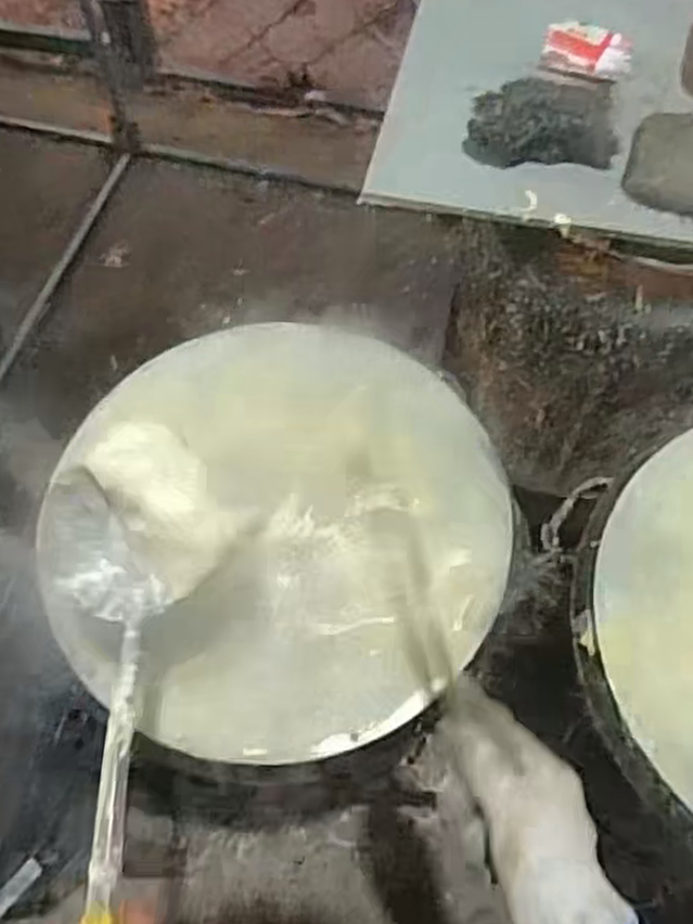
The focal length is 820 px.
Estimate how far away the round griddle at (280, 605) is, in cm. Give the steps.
Endpoints: (36, 544), (516, 544)
Real size ≈ 40.4 cm
Size in pixels = 516 - 36 = 480 px
Depth = focal length × real size / size in pixels = 820 × 40.4 / 480 = 69.0 cm
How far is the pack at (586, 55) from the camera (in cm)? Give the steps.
Endpoints: (543, 41), (631, 60)
Real size ≈ 8.9 cm
Size in pixels = √((631 - 543)² + (60 - 41)²) = 90 px
Depth = focal length × real size / size in pixels = 820 × 8.9 / 90 = 81.1 cm
